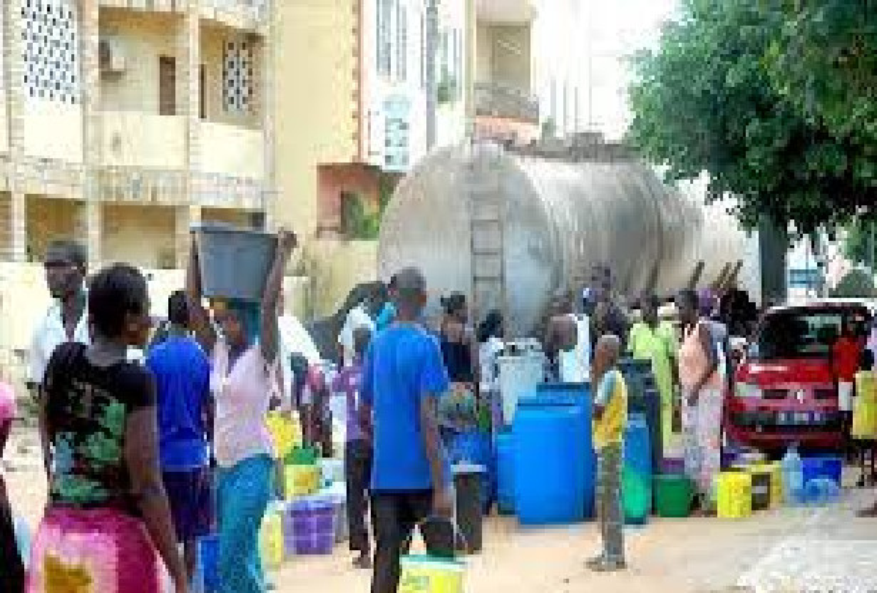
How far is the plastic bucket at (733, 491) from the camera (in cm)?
1310.9
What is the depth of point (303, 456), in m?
12.934
